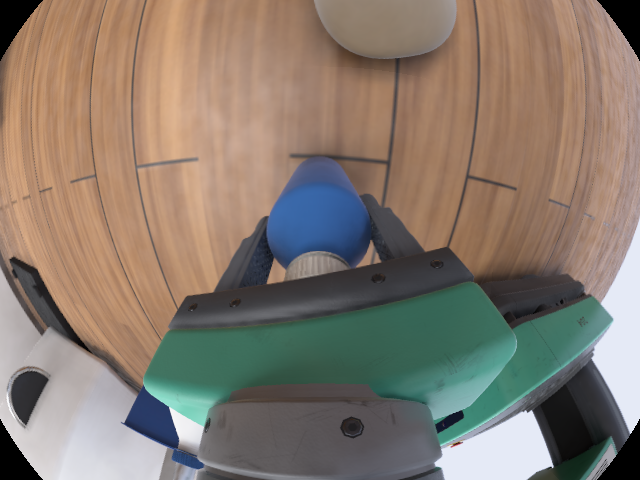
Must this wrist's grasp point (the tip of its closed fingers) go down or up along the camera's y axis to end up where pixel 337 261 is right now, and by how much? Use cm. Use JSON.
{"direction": "down", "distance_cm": 2.8}

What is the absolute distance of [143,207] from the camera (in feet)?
0.952

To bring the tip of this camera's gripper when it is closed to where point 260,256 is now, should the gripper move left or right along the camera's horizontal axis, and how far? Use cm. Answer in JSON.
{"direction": "left", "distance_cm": 3.6}

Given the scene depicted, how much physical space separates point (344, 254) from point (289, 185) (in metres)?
0.069

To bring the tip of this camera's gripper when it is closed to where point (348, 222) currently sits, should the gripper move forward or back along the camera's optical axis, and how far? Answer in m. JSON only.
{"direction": "back", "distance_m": 0.067}

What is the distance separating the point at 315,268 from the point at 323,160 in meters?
0.170

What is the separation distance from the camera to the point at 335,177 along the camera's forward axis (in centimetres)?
15.0

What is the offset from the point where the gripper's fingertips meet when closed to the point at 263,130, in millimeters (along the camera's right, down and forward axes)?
(-69, -119, 63)

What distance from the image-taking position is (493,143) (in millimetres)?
244

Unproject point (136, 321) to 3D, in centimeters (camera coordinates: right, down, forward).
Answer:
(-51.7, 23.0, 44.1)

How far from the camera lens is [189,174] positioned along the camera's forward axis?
0.270 meters

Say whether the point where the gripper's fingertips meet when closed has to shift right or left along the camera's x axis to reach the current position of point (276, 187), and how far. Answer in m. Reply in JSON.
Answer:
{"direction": "left", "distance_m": 0.056}

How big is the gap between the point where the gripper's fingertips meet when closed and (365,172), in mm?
129

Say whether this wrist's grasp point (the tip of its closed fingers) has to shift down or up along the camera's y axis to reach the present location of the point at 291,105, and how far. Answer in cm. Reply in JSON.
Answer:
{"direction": "up", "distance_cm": 14.5}

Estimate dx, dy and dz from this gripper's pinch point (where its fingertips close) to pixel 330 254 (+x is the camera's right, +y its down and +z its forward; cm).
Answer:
(0.6, 2.5, -9.1)

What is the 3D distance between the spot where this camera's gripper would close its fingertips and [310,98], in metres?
0.160

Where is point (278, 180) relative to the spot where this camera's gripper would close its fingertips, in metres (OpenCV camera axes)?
(-0.053, -0.059, 0.095)

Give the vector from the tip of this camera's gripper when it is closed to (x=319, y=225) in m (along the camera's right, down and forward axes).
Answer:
(0.002, 0.011, -0.074)

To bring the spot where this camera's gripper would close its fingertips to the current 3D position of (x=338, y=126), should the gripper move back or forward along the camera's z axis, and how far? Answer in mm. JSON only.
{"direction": "forward", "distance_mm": 63}

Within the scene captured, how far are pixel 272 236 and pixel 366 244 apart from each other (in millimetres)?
57
